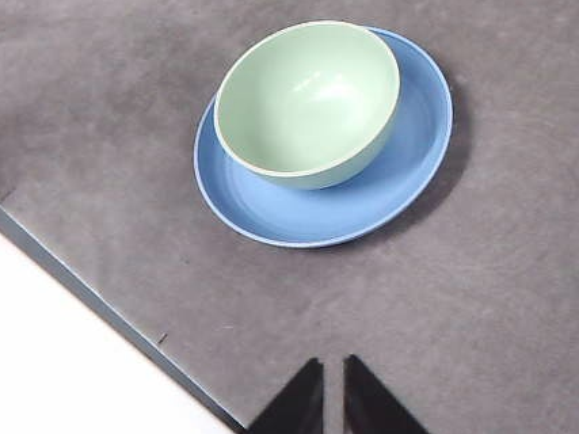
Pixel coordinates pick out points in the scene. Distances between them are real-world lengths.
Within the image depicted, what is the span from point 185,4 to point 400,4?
0.21 m

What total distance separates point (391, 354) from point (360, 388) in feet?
0.94

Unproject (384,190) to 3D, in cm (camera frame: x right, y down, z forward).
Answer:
(6.8, -1.9, 43.5)

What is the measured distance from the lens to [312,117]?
479mm

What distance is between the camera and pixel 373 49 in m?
0.44

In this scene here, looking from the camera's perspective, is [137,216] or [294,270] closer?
[294,270]

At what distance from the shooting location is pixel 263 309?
42.3 cm

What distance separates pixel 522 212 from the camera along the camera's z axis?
15.71 inches

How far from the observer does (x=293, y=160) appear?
0.47m

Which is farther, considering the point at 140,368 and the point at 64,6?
the point at 64,6

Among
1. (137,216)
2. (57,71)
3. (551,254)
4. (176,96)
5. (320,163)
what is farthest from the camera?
(57,71)

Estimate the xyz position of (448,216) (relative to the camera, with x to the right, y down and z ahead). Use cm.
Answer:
(10.9, -0.1, 41.3)

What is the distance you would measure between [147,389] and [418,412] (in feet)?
0.60

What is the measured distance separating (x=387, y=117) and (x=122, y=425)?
26.9cm

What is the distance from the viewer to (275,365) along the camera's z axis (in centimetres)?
40.1

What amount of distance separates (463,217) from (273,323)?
0.15 m

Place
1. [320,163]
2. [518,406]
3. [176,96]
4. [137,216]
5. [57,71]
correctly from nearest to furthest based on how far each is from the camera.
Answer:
1. [518,406]
2. [320,163]
3. [137,216]
4. [176,96]
5. [57,71]

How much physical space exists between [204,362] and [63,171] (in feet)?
0.76

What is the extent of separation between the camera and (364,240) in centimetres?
42.5

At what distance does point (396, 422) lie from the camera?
0.09m

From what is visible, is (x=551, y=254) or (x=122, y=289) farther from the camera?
(x=122, y=289)

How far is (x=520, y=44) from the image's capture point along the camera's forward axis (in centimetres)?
46.6

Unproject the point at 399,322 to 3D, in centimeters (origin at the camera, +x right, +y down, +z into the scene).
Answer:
(7.1, 6.8, 38.9)
